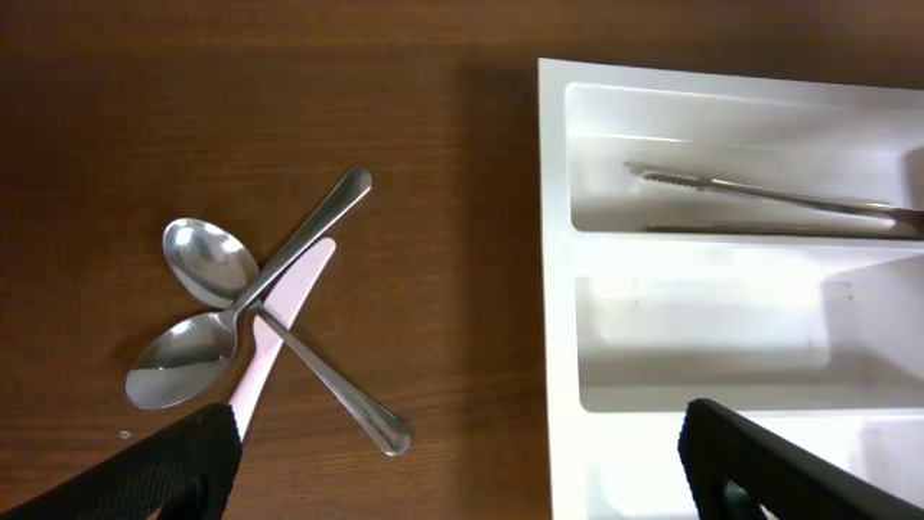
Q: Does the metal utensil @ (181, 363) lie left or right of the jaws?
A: My answer: left.
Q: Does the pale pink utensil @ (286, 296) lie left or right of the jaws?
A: My answer: left.
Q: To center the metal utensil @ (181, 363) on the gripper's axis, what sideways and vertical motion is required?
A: Go 16.0 centimetres left and 9.6 centimetres down.
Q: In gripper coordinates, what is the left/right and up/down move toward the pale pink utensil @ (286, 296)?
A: Move 11.0 centimetres left and 7.6 centimetres down.
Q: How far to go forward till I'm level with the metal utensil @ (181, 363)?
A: About 14.1 centimetres.
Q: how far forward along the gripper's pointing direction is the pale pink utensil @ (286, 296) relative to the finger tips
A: About 18.1 centimetres, forward only.
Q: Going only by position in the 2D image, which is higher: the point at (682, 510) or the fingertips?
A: The fingertips are higher in the 2D image.
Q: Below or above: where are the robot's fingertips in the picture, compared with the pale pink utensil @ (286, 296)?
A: The robot's fingertips appear below the pale pink utensil @ (286, 296) in the picture.
